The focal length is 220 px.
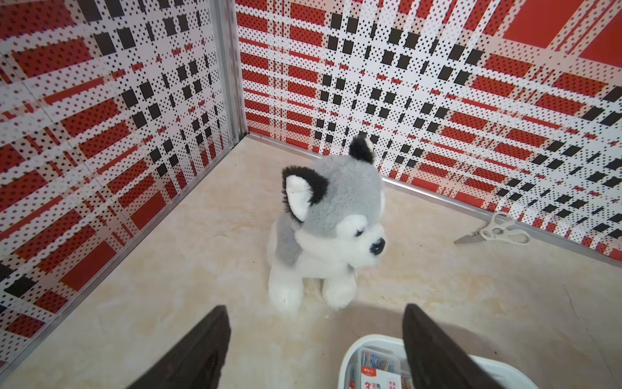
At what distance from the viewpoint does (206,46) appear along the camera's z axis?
0.438 meters

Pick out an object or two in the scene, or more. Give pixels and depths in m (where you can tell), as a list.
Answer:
- storage box (364, 341)
- plush dog (329, 228): 0.207 m

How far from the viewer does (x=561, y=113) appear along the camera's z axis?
397mm

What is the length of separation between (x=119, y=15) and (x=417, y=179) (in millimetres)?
635

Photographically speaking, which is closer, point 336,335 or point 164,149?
point 336,335

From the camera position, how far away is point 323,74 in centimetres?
47.3

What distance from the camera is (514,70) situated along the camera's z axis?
14.85 inches

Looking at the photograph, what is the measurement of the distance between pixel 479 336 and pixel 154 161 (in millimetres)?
618

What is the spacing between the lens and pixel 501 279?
0.413m

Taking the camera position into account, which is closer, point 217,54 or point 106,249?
point 106,249

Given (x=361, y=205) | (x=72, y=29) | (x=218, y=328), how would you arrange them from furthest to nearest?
1. (x=72, y=29)
2. (x=361, y=205)
3. (x=218, y=328)

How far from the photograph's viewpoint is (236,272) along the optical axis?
353mm

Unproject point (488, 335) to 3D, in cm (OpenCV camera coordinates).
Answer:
(27.6, 21.2, 34.6)

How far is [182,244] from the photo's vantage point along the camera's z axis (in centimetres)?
37.0

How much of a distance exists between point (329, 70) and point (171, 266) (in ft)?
1.486

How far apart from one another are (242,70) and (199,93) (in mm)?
118

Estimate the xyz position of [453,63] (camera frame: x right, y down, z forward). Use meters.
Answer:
(0.252, -0.219, 0.396)

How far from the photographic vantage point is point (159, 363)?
6.4cm
